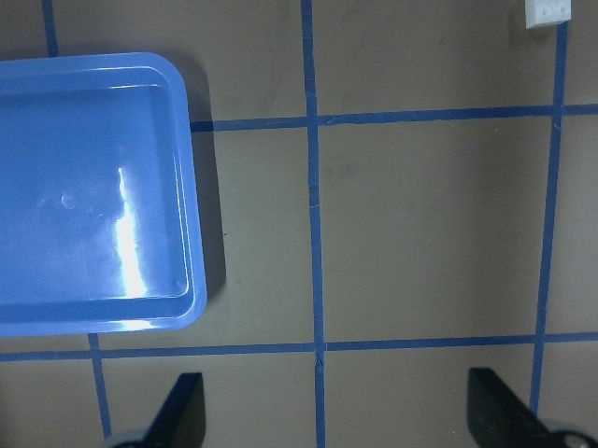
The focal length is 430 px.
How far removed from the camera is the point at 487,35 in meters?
0.406

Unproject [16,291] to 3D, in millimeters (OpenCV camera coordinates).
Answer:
(-303, 72, 461)

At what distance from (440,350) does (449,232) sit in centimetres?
13.1

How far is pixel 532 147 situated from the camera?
0.427 metres

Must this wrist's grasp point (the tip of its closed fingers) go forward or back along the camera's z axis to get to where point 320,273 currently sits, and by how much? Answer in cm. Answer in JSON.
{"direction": "forward", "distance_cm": 29.5}

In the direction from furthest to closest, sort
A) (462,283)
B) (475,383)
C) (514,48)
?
(462,283) > (514,48) > (475,383)

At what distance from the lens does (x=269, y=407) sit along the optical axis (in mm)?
487

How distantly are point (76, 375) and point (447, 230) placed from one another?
43.3 cm

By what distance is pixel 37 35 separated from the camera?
41.1cm

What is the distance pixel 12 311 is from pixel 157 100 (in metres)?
0.274

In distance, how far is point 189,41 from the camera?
410mm

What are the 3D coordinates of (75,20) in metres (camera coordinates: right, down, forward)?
(-0.213, -0.192, 0.407)

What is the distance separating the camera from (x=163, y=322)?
438 mm

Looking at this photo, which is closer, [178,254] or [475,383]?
[475,383]

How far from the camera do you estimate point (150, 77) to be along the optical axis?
1.316ft

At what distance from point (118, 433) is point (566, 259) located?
528 millimetres

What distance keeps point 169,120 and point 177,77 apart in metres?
0.049

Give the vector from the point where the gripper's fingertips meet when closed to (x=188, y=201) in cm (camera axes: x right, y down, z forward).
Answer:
(-11.8, -7.9, 25.0)

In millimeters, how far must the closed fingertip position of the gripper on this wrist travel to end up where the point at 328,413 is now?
364

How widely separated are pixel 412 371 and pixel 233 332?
7.89 inches

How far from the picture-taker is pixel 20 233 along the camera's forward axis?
1.469 feet

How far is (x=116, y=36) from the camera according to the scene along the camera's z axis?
41.0cm

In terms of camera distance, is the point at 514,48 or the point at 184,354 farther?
the point at 184,354

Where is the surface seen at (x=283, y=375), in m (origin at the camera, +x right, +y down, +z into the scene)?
(-0.019, 0.167, 0.479)

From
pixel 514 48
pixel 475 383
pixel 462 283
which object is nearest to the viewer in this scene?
pixel 475 383

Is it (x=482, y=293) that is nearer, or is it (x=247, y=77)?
(x=247, y=77)

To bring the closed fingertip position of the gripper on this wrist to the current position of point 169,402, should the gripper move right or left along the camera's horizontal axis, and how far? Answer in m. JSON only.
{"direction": "left", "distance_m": 0.049}
